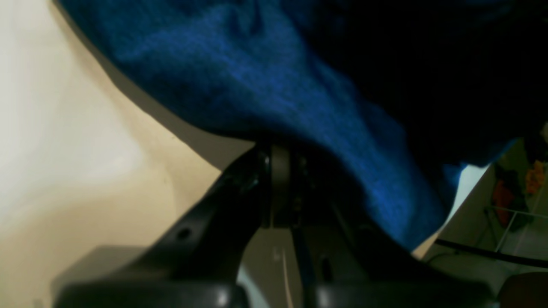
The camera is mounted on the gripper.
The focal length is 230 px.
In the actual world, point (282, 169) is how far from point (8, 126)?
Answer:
4.2 in.
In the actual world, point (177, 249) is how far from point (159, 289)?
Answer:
0.7 in.
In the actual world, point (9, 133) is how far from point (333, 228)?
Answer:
4.8 in.
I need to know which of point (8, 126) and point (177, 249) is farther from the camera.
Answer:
Point (8, 126).
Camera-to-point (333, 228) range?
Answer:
2.7 in.
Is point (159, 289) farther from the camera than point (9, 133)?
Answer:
No.
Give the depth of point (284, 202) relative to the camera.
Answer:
3.9 in.
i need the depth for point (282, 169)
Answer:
3.8 in.
